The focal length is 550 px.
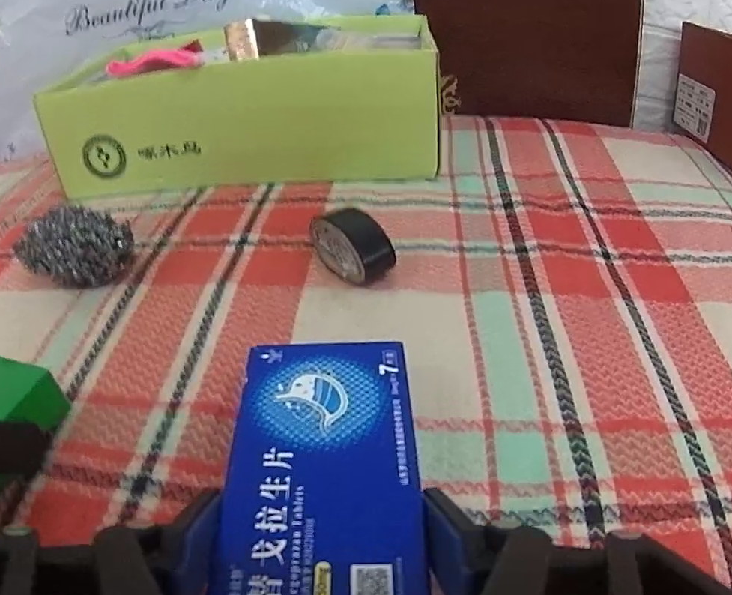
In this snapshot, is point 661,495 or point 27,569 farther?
point 661,495

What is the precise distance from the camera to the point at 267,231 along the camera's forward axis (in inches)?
12.58

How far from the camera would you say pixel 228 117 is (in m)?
0.343

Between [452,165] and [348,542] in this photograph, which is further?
[452,165]

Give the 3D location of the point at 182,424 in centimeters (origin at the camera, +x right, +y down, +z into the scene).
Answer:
(-7.0, 4.8, 20.1)

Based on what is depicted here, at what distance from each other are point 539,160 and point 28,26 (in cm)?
49.8

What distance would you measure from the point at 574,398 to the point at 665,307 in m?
0.092

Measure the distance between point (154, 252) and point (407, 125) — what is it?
0.173 meters

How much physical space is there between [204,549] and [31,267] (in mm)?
239

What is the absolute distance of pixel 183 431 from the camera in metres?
0.198

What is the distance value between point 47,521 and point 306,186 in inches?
10.35

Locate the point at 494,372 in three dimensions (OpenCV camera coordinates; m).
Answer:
(0.053, 0.030, 0.222)

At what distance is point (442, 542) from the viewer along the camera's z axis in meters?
0.108

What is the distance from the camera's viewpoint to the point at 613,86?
46.4 centimetres

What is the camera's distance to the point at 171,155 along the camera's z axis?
0.360 m

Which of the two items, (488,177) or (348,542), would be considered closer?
(348,542)

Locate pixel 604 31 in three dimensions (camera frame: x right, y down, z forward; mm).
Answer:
(220, -247, 437)

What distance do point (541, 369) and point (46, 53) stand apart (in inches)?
21.30

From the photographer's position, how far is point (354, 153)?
35.7 centimetres

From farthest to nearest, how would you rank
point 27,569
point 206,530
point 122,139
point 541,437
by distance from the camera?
point 122,139 → point 541,437 → point 206,530 → point 27,569

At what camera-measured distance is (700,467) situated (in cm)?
17.7

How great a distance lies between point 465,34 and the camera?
1.490 ft

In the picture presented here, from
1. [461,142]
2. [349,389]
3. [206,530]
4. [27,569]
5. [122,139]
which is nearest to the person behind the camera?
[27,569]
